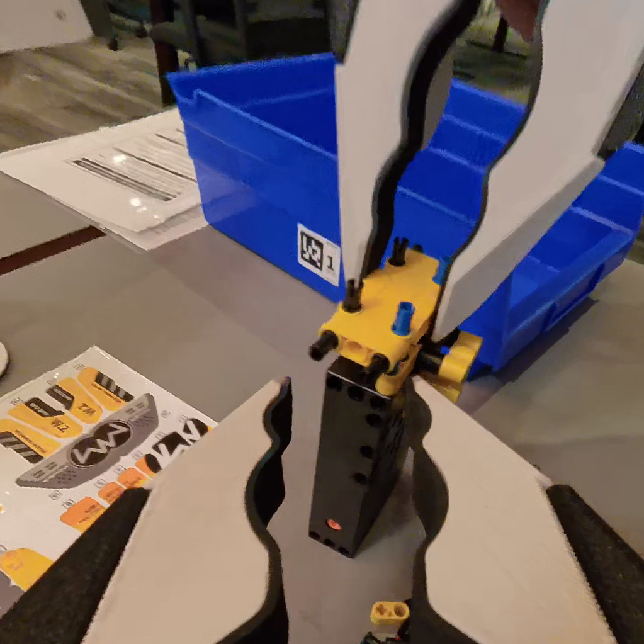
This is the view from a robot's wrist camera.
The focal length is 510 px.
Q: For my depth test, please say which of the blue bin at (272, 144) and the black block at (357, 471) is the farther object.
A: The blue bin.
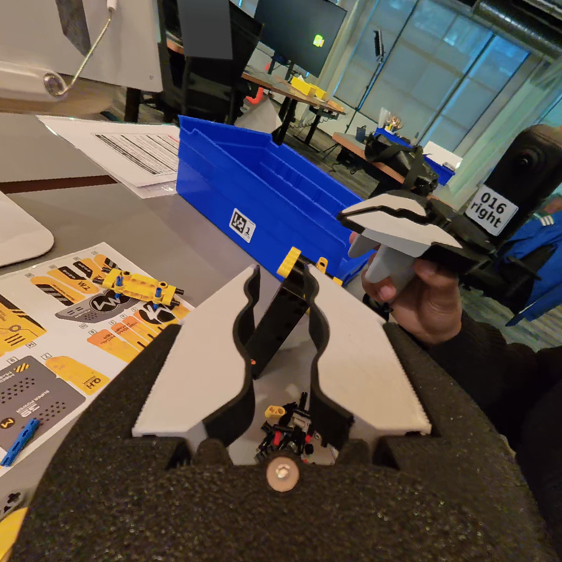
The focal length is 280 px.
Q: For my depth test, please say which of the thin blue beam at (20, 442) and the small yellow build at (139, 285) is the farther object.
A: The small yellow build.
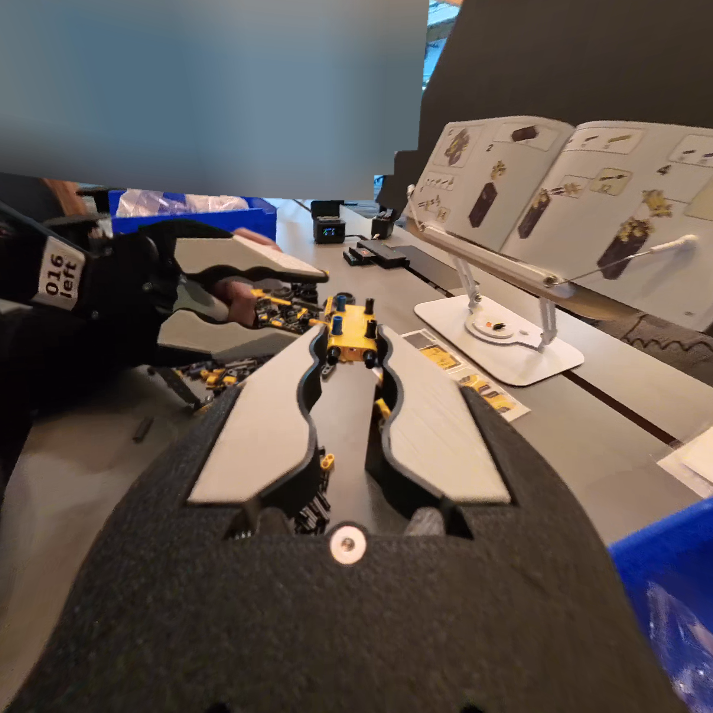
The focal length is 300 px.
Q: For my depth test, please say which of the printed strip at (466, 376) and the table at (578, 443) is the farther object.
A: The printed strip.
